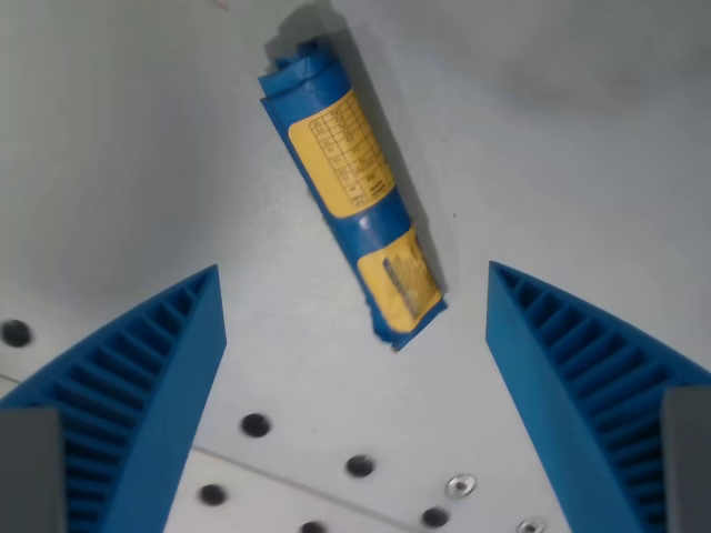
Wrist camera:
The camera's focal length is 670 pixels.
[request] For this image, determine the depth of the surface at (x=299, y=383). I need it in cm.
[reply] 37.8
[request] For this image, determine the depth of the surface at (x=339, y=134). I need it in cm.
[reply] 28.7
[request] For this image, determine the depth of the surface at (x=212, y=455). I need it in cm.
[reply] 39.9
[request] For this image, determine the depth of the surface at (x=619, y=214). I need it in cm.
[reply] 33.9
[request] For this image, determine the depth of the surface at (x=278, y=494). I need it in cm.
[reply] 41.3
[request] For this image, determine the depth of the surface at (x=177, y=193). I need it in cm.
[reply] 32.6
